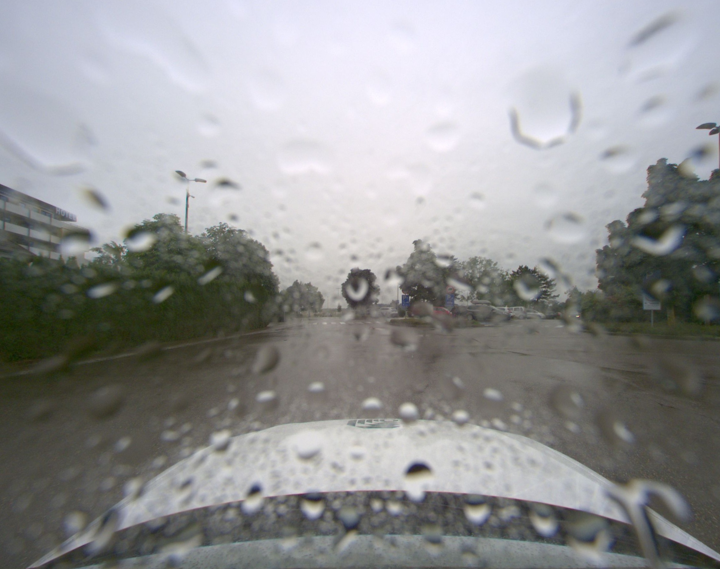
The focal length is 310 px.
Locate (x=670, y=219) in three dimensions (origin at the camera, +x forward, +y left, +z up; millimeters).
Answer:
(12965, -13094, 2678)

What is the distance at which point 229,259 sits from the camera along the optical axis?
26593 mm

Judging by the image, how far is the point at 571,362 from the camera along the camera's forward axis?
7.58m

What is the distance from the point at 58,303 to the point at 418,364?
10507 millimetres

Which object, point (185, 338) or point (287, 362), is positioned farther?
point (185, 338)

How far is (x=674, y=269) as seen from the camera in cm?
1314

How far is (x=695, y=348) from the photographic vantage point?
937 cm

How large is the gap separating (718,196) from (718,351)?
7.56 metres

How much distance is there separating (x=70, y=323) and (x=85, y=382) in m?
1.91

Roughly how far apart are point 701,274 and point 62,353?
77.8ft

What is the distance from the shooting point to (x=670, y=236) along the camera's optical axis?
13.0 m

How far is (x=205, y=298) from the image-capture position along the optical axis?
16.0 meters

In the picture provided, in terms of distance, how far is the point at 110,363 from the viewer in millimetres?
10760

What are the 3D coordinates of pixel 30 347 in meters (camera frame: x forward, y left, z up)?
(8.68, 8.94, -1.71)

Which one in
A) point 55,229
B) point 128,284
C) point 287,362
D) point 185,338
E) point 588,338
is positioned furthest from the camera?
point 55,229

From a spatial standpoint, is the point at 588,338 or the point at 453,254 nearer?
the point at 588,338

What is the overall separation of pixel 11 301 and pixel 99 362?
3081 mm

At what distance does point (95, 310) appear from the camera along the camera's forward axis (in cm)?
1042

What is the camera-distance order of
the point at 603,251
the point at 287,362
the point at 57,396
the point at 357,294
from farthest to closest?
the point at 357,294, the point at 603,251, the point at 57,396, the point at 287,362

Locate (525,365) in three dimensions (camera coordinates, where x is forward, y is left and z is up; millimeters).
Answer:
(7257, -3957, -1914)

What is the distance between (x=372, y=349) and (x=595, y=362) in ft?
20.3

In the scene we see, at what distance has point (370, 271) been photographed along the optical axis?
45.3m

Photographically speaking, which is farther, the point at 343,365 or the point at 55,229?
the point at 55,229
